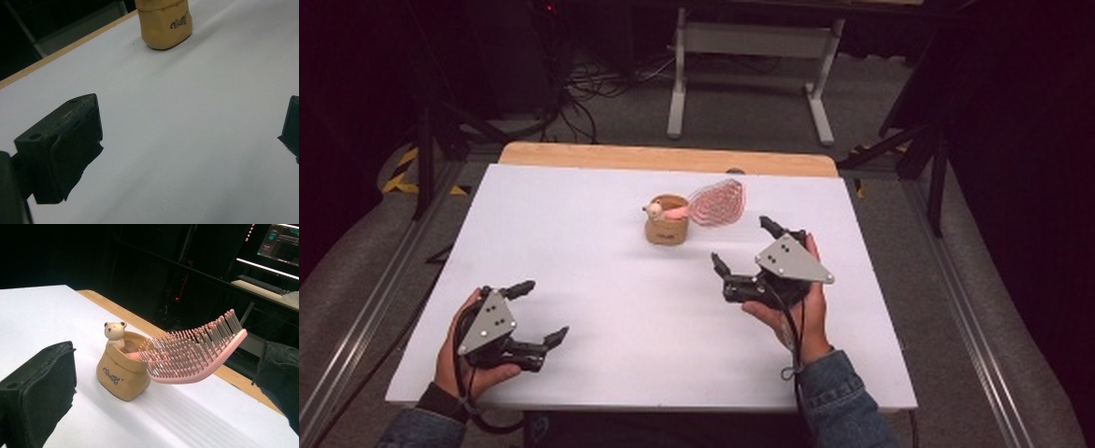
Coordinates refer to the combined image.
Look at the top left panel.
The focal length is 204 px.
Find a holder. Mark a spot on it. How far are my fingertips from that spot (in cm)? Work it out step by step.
Where the fingertips would meet: at (195, 115), depth ≈ 11.2 cm
Holder: at (164, 22), depth ≈ 28.8 cm
Ahead = object depth - fingertip depth = 28.8 - 11.2 = 17.6 cm
Right of the fingertips ≈ -2.8 cm
Down from the fingertips ≈ -12.9 cm
Distance = sqrt(ahead^2 + right^2 + down^2) = sqrt(17.6^2 + (-2.8)^2 + (-12.9)^2) = 22.0 cm
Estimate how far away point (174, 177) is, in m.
0.160
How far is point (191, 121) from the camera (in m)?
0.199
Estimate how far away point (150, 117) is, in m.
0.216
